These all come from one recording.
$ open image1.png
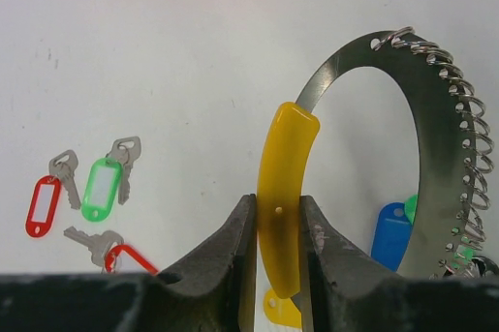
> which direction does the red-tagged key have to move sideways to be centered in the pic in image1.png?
Right.
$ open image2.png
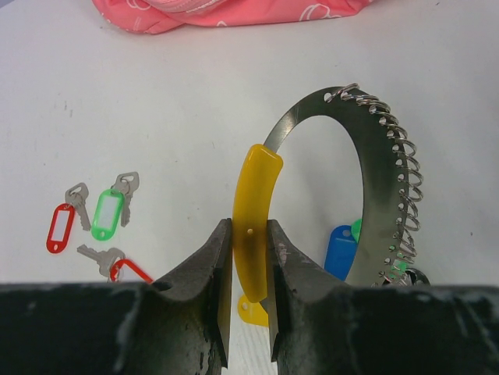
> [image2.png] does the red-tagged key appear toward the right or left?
Left.
